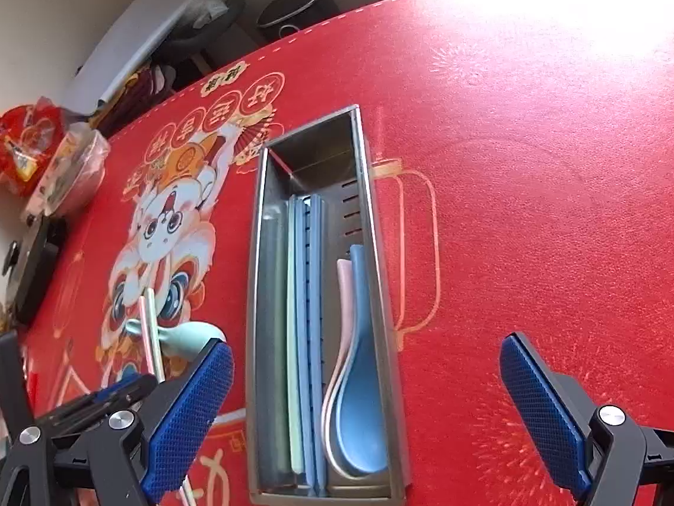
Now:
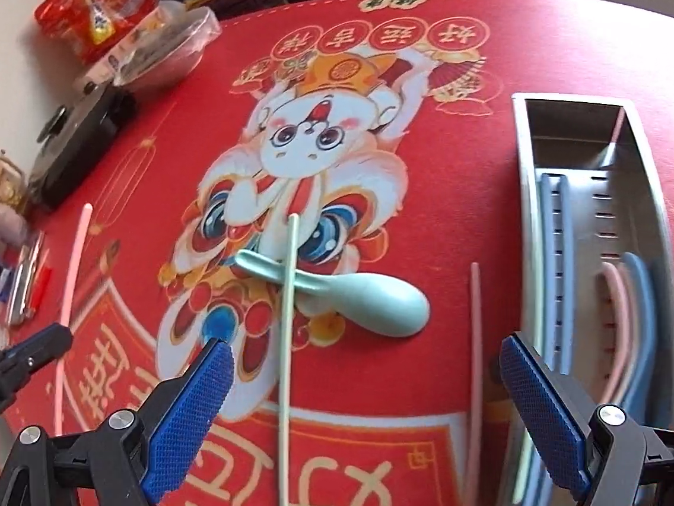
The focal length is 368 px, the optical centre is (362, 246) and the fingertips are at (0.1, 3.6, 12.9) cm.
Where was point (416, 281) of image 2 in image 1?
[219, 315]
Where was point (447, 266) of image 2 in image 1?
[238, 298]
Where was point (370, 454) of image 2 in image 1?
[210, 445]
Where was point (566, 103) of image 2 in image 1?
[301, 134]
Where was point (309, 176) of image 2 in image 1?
[164, 256]
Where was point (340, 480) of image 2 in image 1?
[199, 467]
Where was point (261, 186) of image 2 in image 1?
[140, 272]
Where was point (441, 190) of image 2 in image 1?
[235, 241]
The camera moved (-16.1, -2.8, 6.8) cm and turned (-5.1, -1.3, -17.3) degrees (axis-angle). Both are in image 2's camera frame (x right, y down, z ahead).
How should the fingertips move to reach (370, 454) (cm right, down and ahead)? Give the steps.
In image 1: (210, 445)
Lens distortion: too large to triangulate
Estimated depth: about 19.3 cm
Right of the camera: about 0.5 cm
Down from the camera: about 12.3 cm
Offset = (right, down, depth) - fingertips = (0.5, 12.3, 19.3) - (0.1, 3.6, 12.9) = (0.4, 8.7, 6.4) cm
Is that point where the fingertips would close? no
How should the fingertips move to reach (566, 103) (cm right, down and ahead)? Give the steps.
In image 1: (301, 134)
Lens distortion: too large to triangulate
Estimated depth: about 22.4 cm
Right of the camera: about 14.9 cm
Down from the camera: about -10.5 cm
Offset = (right, down, depth) - fingertips = (14.9, -10.5, 22.4) - (0.1, 3.6, 12.9) = (14.8, -14.1, 9.5) cm
Is that point where the fingertips would close? no
